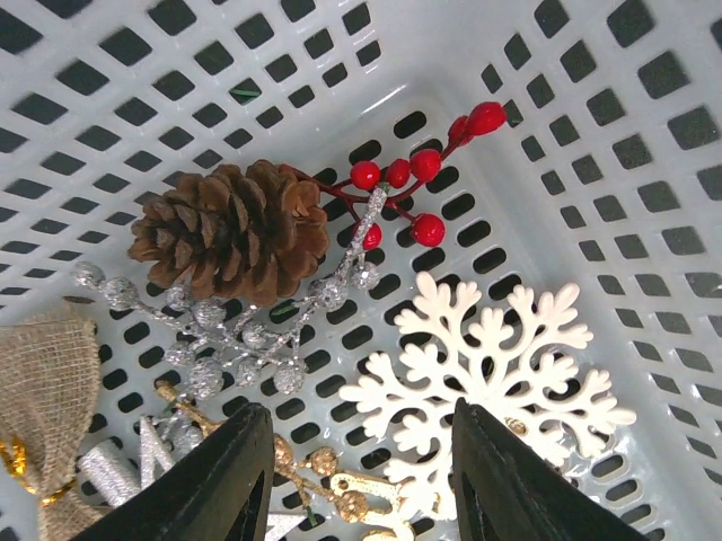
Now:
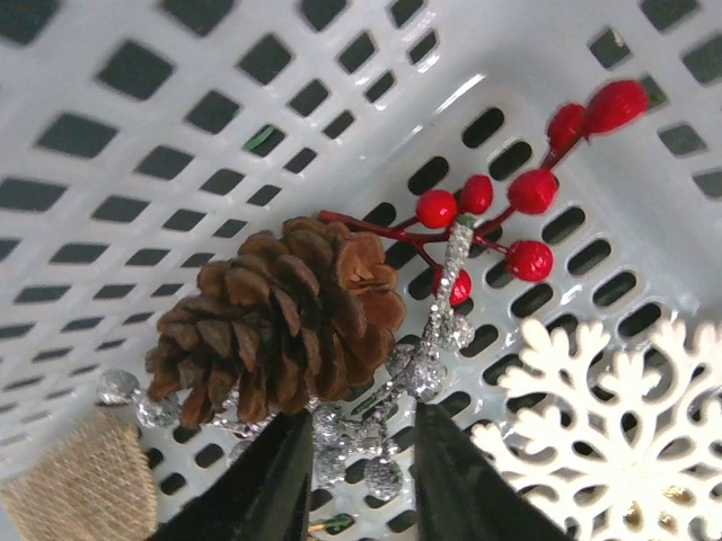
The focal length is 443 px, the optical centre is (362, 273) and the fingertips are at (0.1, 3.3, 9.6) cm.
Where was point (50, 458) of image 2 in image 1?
[15, 332]
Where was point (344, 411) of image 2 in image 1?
[269, 327]
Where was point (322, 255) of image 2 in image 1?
[272, 185]
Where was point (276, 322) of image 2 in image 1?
[231, 224]
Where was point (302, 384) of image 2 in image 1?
[242, 268]
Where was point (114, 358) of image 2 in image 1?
[93, 253]
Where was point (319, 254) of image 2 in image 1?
[270, 184]
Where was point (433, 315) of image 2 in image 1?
[348, 251]
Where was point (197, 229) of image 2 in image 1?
[184, 150]
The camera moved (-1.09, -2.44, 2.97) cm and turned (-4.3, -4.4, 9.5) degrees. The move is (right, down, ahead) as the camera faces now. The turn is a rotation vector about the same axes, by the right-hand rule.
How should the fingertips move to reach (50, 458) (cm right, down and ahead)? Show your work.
Match in image 1: (15, 332)
Lens distortion: small
Without the rotation = (15, 332) rotated by (4.3, 4.4, -9.5) degrees = (81, 346)
Parallax in y = 346 − 458 = -112 px
Pixels from centre = 346 − 273 = 73 px
Depth = (focal length × move down − pixels from centre × move ahead) / parallax = (443 × (-2.44) − 73 × 2.97) / (-112) = (-1080.92 − 216.81) / (-112) = -1297.73 / (-112) = 11.6 cm
Right of the camera = (x − centre x) × depth / focal length = (50 − 362) × 11.6 / 443 = -8.2 cm
Down from the camera = (y − centre y) × depth / focal length = (458 − 273) × 11.6 / 443 = 4.8 cm
From the fingertips = (right, down, depth) − fingertips = (-8.2, 4.8, 11.6) − (0.1, 3.3, 9.6) = (-8.3, 1.5, 2.0) cm
Is that point where the fingertips would close? no
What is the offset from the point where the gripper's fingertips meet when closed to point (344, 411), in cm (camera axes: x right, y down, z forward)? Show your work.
Match in image 1: (269, 327)
Lens distortion: small
Without the rotation = (269, 327) rotated by (4.3, 4.4, -9.5) degrees = (312, 305)
Parallax in y = 305 − 411 = -106 px
Pixels from centre = 305 − 273 = 32 px
Depth = (focal length × move down − pixels from centre × move ahead) / parallax = (443 × (-2.44) − 32 × 2.97) / (-106) = (-1080.92 − 95.04) / (-106) = -1175.96 / (-106) = 11.1 cm
Right of the camera = (x − centre x) × depth / focal length = (344 − 362) × 11.1 / 443 = -0.5 cm
Down from the camera = (y − centre y) × depth / focal length = (411 − 273) × 11.1 / 443 = 3.5 cm
From the fingertips = (right, down, depth) − fingertips = (-0.5, 3.5, 11.1) − (0.1, 3.3, 9.6) = (-0.6, 0.2, 1.5) cm
Is that point where the fingertips would close? maybe
